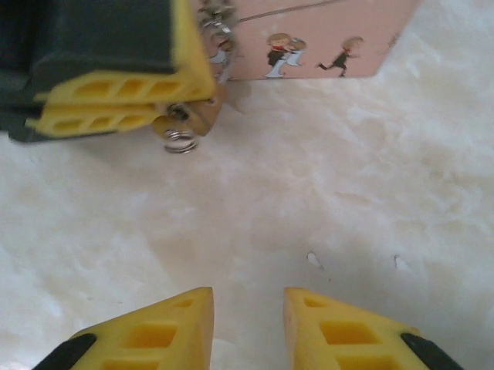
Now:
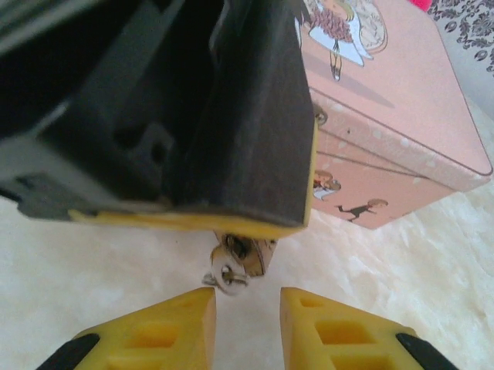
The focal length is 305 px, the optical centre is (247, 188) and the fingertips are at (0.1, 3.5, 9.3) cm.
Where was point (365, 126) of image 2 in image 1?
out of view
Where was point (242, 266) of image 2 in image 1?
[189, 129]
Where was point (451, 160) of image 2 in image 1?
out of view
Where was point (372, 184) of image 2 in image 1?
[331, 25]
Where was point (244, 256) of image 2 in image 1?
[188, 121]
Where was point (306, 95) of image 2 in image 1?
out of view
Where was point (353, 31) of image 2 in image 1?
out of view
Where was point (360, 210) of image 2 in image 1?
[342, 60]
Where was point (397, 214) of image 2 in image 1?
[383, 46]
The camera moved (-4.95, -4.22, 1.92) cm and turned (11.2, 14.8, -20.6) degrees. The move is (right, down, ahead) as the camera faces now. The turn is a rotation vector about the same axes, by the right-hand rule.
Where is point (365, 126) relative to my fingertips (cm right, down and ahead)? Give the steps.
Match in image 1: out of view, so can't triangulate
Estimated depth ≈ 13.9 cm
Right of the camera = (x − centre x) × depth ÷ focal length = (365 − 247) × 13.9 ÷ 305 = 5.4 cm
Down from the camera = (y − centre y) × depth ÷ focal length = (126 − 188) × 13.9 ÷ 305 = -2.8 cm
From the fingertips = (right, down, depth) − fingertips = (5.4, -2.8, 13.9) − (0.1, 3.5, 9.3) = (5.3, -6.3, 4.6) cm
Between the fingers? no
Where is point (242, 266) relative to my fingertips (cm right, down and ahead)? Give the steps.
Match in image 1: (189, 129)
Lens distortion: small
Without the rotation = (189, 129) rotated by (-11.2, -14.8, 20.6) degrees = (121, 154)
Shift in x = 121 − 242 = -121 px
Pixels from centre = 121 − 247 = -126 px
Depth = (focal length × move right − pixels from centre × move ahead) ÷ shift = (305 × (-4.95) − (-126) × 1.92) ÷ (-121) = (-1509.75 − (-241.92)) ÷ (-121) = -1267.83 ÷ (-121) = 10.5 cm
Right of the camera = (x − centre x) × depth ÷ focal length = (242 − 247) × 10.5 ÷ 305 = -0.2 cm
Down from the camera = (y − centre y) × depth ÷ focal length = (266 − 188) × 10.5 ÷ 305 = 2.7 cm
From the fingertips = (right, down, depth) − fingertips = (-0.2, 2.7, 10.5) − (0.1, 3.5, 9.3) = (-0.3, -0.8, 1.2) cm
Between the fingers? maybe
